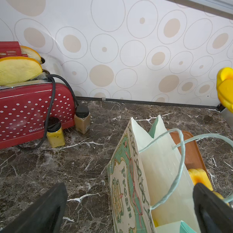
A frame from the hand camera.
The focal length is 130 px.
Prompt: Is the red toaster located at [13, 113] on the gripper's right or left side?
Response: Looks like left.

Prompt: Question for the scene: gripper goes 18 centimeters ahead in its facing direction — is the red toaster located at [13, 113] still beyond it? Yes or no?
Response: yes

